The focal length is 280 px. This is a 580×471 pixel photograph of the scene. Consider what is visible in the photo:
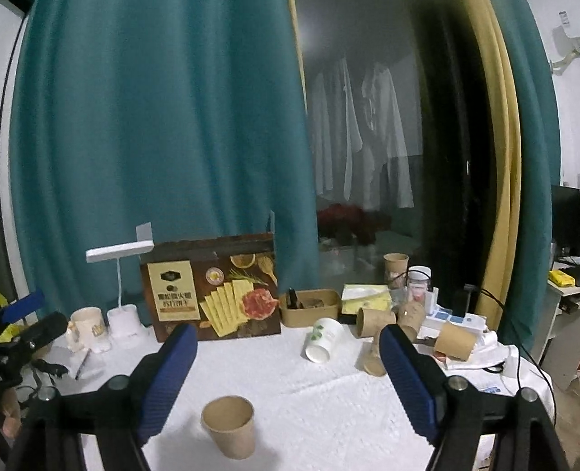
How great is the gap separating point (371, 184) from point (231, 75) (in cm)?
74.1

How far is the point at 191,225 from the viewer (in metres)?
0.735

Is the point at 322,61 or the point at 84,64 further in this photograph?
the point at 322,61

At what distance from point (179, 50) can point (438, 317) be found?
1.002m

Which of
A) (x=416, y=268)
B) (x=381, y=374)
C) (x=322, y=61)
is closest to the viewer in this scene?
(x=381, y=374)

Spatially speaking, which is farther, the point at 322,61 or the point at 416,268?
the point at 322,61

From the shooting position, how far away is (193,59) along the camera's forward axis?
24.87 inches

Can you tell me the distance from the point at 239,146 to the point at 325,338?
1.825ft

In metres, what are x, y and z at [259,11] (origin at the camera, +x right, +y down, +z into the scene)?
(-0.087, -0.675, 0.630)

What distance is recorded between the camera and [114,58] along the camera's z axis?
21.56 inches

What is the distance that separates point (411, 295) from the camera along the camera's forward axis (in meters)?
0.725

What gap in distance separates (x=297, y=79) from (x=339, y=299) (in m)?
0.648

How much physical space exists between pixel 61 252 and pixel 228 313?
553 millimetres

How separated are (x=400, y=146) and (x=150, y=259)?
1.113 metres

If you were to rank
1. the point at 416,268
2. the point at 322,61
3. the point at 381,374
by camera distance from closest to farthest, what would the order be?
the point at 381,374 → the point at 416,268 → the point at 322,61

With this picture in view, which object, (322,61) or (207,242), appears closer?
(207,242)

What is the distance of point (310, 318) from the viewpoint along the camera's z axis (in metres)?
0.725

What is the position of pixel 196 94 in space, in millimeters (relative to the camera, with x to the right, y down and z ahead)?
(-257, -395, 668)

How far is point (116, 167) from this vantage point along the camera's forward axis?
63.4cm

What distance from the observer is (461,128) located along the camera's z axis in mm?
1006

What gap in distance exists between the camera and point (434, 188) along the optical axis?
117.8 cm

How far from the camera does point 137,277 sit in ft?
2.403

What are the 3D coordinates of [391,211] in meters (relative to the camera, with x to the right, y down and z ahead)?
(0.464, -0.114, 1.206)
